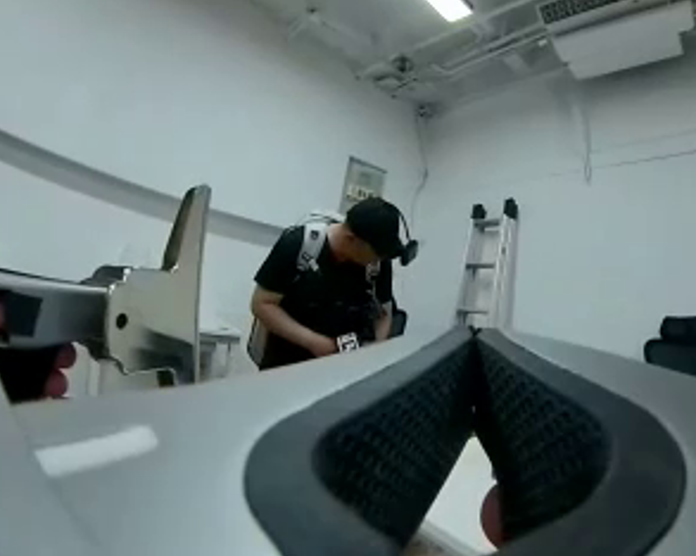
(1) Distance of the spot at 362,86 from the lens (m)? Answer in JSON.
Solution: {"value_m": 10.87}
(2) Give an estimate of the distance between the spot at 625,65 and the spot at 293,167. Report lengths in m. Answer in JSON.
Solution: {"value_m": 9.42}
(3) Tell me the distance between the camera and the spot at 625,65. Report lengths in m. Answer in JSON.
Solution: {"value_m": 5.87}
